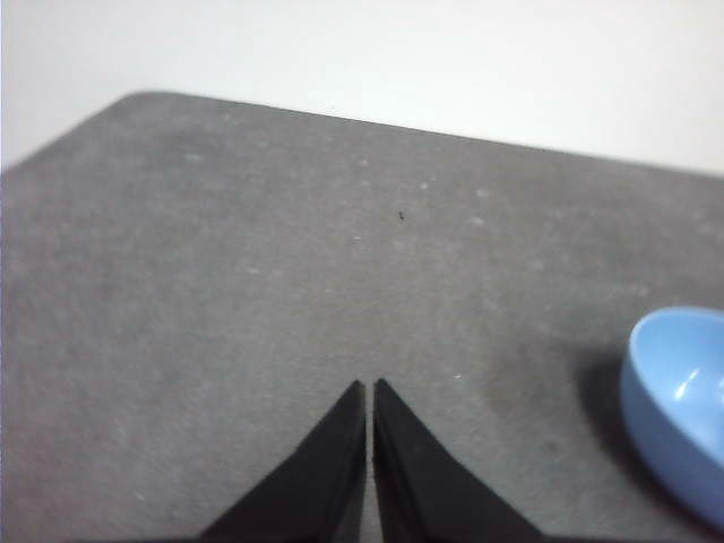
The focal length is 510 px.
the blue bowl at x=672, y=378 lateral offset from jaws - Right by 17.6 centimeters
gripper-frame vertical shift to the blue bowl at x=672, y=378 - Down by 9.4 centimeters
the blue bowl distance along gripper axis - 15.8 centimeters
